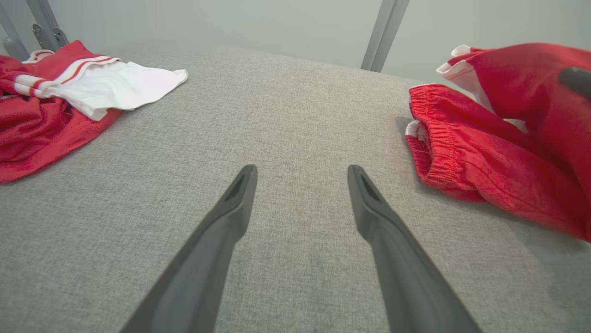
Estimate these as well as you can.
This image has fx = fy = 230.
### Measure the surface at [466, 171] to the surface at [206, 160], straight line. I need it in centimetres.
The distance is about 20.7 cm.

### Distance between the surface at [164, 161] and the surface at [232, 175] please
I need it in centimetres.
Best guess: 5.8 cm.

### What depth does the camera see the surface at [164, 161] at in centimetres?
Its depth is about 18.3 cm.

